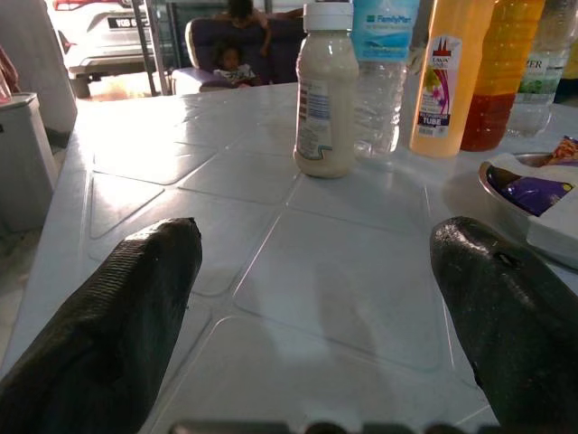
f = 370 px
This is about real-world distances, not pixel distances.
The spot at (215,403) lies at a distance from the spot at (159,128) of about 45 cm.
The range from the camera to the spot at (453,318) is 9 cm.
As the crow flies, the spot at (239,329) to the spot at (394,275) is 9 cm.
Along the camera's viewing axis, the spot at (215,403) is 14 cm out.
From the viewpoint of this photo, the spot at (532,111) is 44 cm away.
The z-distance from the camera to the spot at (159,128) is 52 cm.
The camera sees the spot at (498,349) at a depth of 7 cm.
